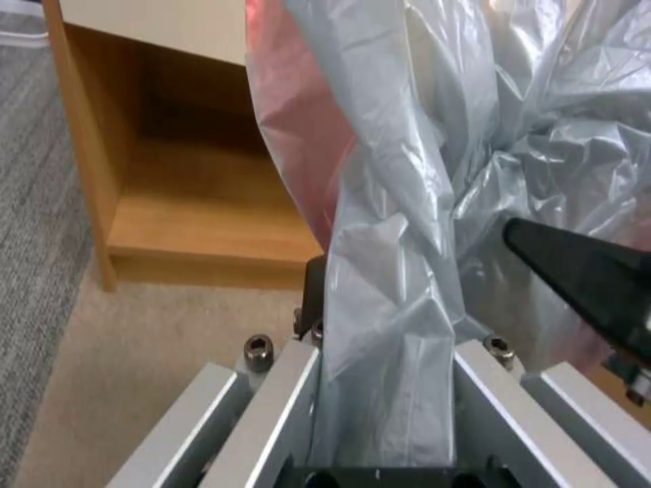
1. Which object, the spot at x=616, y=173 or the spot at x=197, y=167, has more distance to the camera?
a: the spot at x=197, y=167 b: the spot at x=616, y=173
a
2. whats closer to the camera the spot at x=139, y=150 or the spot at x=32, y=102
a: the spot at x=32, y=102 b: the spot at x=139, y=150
b
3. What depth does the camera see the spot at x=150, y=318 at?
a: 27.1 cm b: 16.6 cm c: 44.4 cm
c
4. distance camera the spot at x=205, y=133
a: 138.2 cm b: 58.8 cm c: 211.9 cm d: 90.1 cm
b
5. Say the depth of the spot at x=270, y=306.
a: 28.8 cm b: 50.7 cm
b
